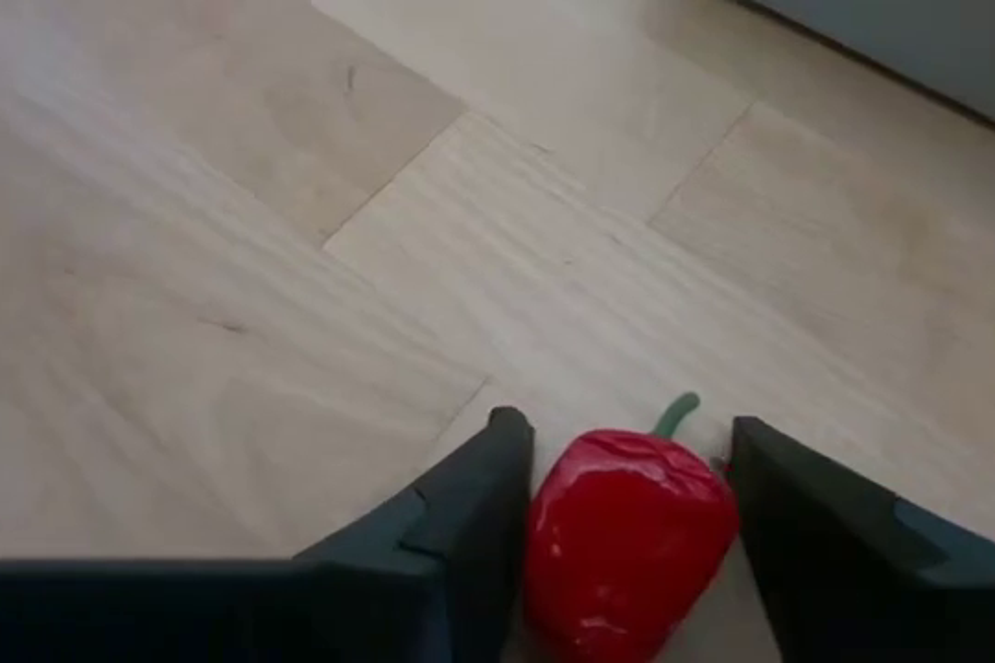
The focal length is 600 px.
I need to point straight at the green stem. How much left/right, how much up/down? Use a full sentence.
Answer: To face the green stem head-on, the hand should translate 0.8 cm to the right and 0.6 cm up.
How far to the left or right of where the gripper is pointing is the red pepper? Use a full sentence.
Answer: Laterally, the red pepper lies away from the gripper tips by 0.4 cm to the left.
